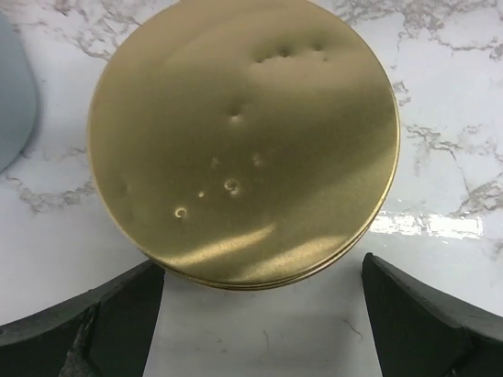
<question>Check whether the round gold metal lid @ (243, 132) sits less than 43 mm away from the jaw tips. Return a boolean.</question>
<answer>False</answer>
